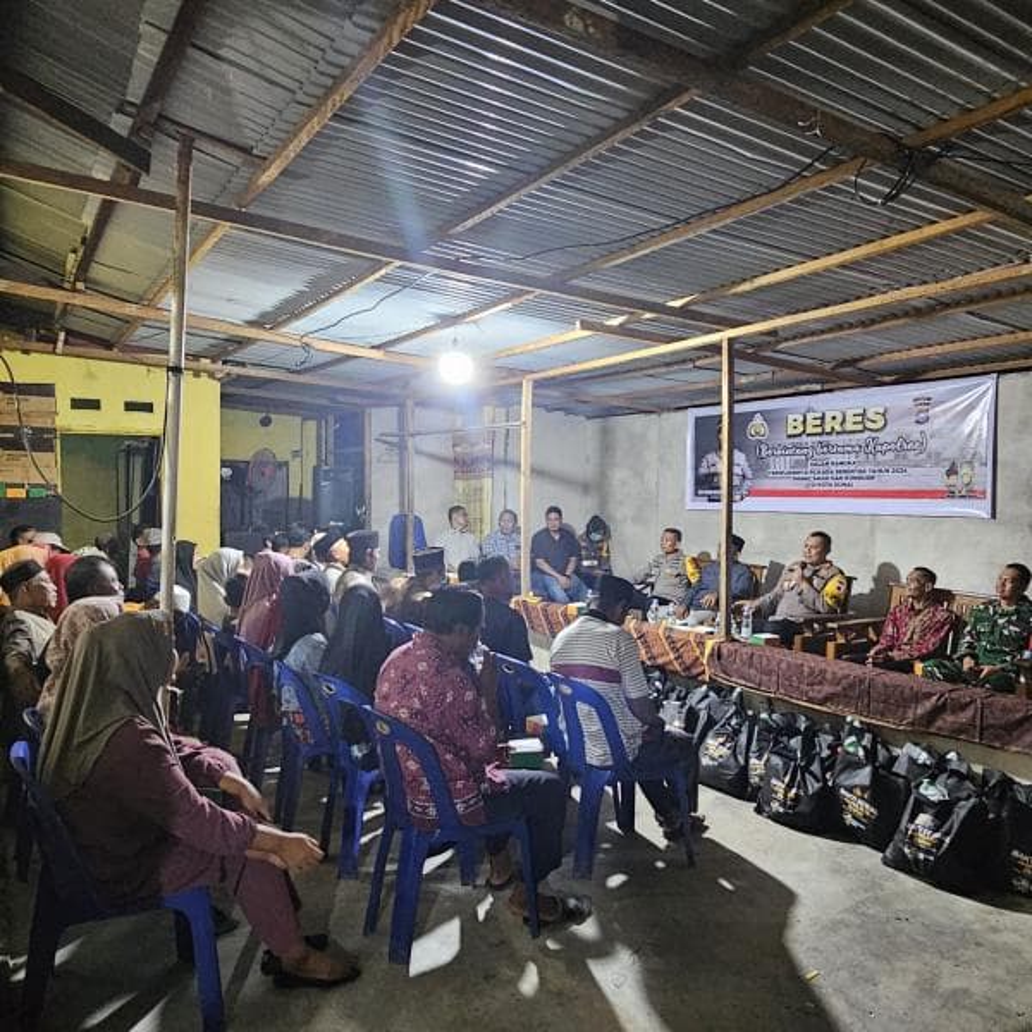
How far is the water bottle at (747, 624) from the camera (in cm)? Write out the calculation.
Edges: (747, 604), (746, 640)
True size: about 29.9 cm
Apparent size = sqrt((747 - 746)^2 + (640 - 604)^2) = 36 px
Focal length: about 780 px
Distance from the camera = focal length * true size / apparent size = 780 * 29.9 / 36 = 647.8 cm
